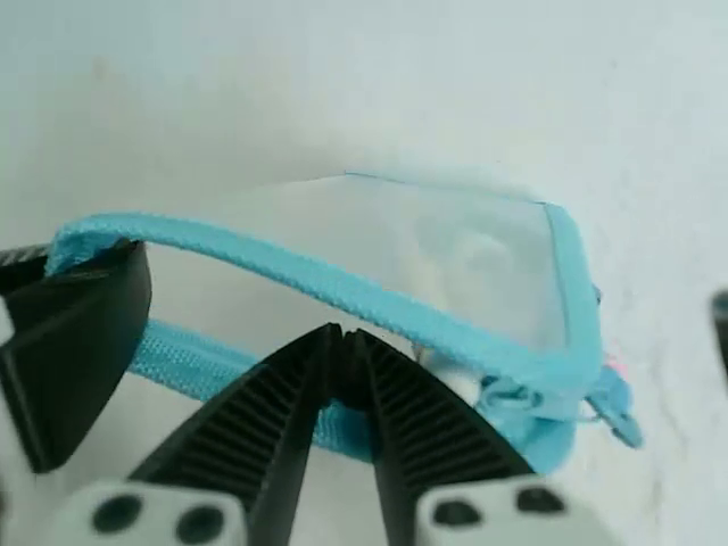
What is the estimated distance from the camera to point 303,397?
10.5cm

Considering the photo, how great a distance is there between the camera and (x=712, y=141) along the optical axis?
243 millimetres

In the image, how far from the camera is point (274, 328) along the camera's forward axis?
304mm

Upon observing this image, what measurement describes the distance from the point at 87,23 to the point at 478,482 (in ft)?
1.236

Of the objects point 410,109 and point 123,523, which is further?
point 410,109

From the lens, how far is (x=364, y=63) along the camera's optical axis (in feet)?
0.945

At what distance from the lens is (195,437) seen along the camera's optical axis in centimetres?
9.0

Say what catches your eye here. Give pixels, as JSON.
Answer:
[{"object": "clear blue-edged pouch", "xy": [455, 261]}]

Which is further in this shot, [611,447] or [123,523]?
[611,447]

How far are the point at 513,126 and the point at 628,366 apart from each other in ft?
0.435

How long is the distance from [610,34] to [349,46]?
0.440ft

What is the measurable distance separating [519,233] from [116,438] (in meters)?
0.278

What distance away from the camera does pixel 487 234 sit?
0.255m

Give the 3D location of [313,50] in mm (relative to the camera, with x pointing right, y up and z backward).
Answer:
(-25, 124, -296)

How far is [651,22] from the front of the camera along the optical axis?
25.0 centimetres

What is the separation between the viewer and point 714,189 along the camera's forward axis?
24.3 cm

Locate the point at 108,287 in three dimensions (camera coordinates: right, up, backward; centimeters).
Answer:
(-6.3, -0.5, -13.1)

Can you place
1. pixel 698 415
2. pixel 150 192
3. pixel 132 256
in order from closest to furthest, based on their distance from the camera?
1. pixel 132 256
2. pixel 698 415
3. pixel 150 192
